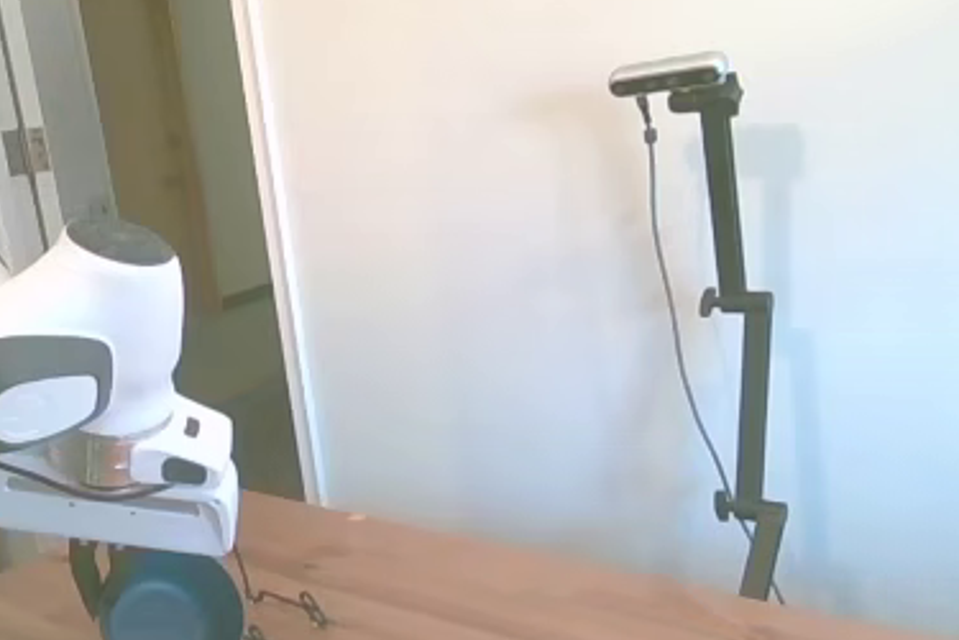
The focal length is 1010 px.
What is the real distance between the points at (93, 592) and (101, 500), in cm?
10.0
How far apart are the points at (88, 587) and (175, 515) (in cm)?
11.2
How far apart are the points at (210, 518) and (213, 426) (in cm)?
6.8
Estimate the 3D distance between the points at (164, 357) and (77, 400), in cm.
7.0
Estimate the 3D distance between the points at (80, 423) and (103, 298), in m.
0.080
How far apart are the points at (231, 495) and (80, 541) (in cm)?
13.0
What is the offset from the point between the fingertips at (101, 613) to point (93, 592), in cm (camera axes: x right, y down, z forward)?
0.1, -2.3, -2.8
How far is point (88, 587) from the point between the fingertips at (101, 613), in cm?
4.1
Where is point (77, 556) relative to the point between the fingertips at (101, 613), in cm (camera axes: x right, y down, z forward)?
-0.6, -5.5, -4.8
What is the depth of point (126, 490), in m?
0.722
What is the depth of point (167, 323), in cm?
65.2
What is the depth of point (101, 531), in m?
0.753
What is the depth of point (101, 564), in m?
0.786
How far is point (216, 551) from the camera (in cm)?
76.2
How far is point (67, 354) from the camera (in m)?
0.602
